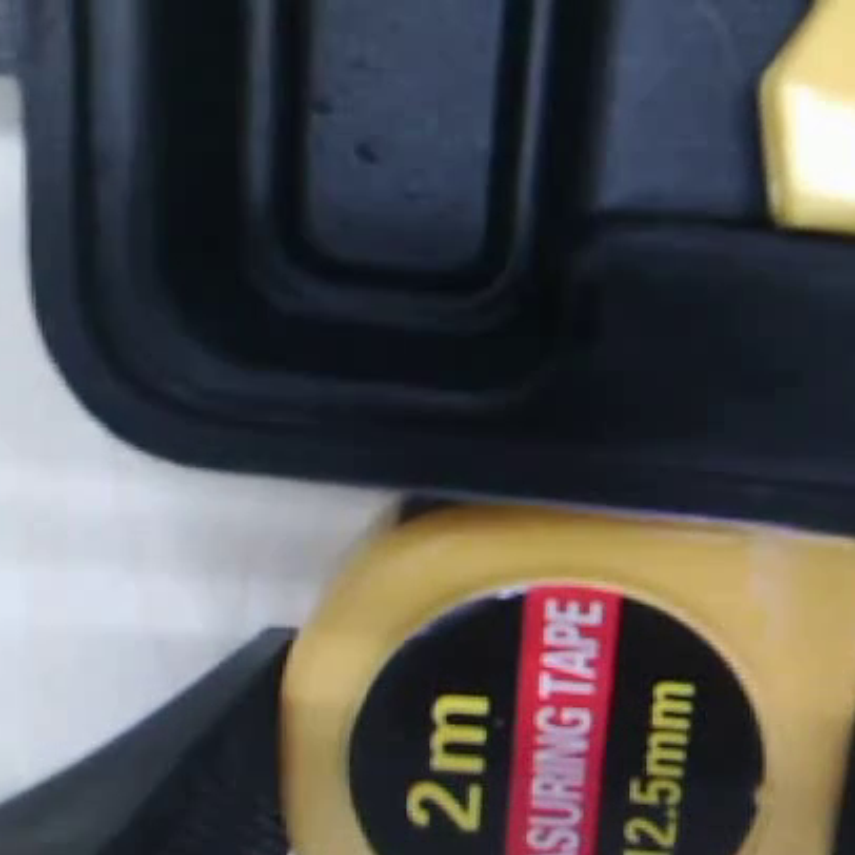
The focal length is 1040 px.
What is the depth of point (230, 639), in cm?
12.2
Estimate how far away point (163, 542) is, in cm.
11.8
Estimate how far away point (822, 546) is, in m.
0.10
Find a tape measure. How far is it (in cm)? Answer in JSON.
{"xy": [565, 727], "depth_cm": 10.1}
